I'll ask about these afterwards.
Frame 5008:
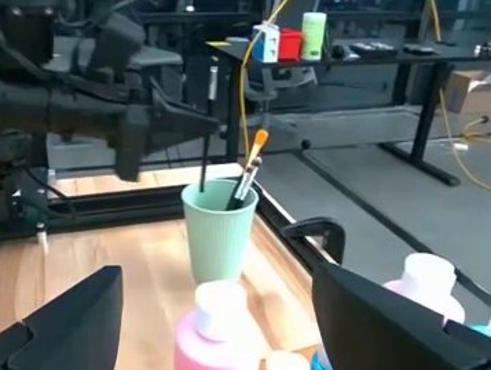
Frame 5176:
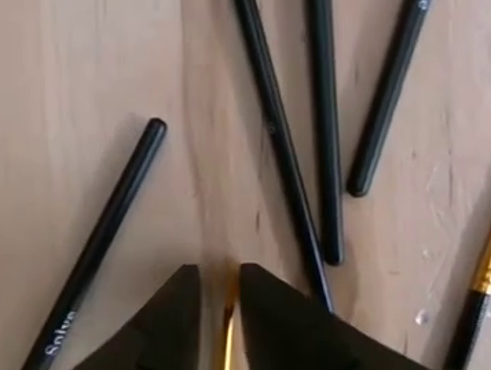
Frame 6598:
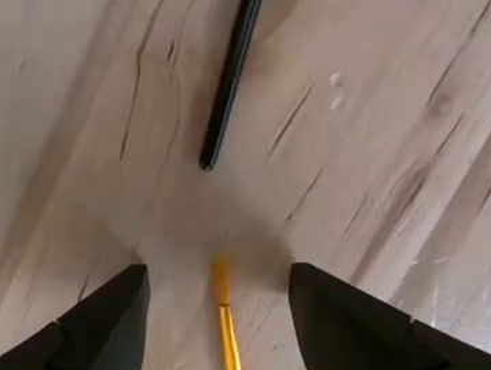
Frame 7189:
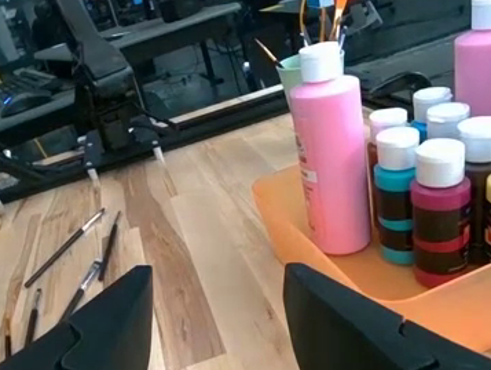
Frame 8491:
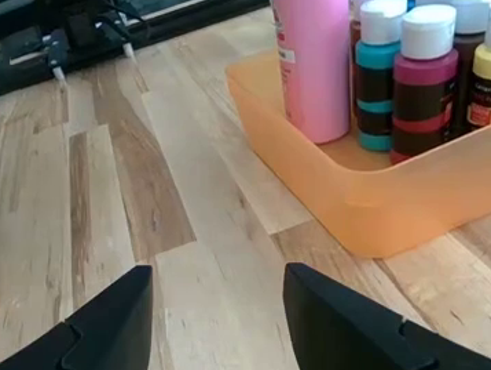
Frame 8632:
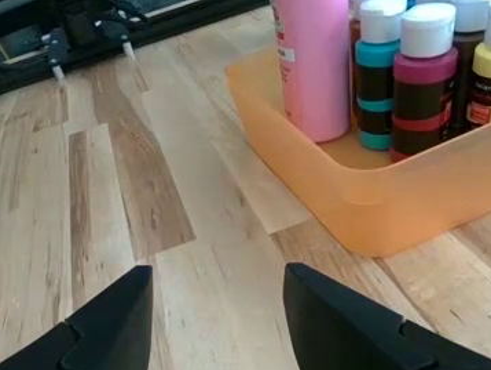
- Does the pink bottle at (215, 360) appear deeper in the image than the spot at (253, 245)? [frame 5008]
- No
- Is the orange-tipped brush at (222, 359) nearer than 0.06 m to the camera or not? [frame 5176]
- No
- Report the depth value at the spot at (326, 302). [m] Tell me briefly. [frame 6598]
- Approximately 0.09 m.
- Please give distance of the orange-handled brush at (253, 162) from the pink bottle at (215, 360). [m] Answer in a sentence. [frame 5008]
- That's roughly 0.29 m.
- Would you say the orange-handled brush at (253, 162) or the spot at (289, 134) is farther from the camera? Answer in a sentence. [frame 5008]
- That would be the spot at (289, 134).
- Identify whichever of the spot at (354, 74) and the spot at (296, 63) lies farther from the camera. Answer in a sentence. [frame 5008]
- The spot at (354, 74) lies farther out.
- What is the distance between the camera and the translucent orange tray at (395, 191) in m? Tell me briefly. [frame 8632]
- 0.23 m, roughly.
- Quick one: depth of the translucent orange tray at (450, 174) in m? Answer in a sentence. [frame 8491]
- That's 0.23 m.
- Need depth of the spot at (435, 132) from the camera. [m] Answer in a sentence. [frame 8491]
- It's roughly 0.29 m from the lens.
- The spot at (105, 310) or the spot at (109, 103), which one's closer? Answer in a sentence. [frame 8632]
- The nearer one is the spot at (105, 310).
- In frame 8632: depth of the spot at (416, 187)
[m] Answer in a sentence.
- It's roughly 0.23 m from the lens.
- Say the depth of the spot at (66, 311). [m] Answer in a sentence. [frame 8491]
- I'd say 0.26 m.
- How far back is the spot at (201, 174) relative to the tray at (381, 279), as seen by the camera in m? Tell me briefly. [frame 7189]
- 0.25 m behind.
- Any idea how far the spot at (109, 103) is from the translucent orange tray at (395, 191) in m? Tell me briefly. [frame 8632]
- About 0.38 m apart.
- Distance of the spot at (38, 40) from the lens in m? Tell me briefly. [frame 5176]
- Roughly 0.08 m.
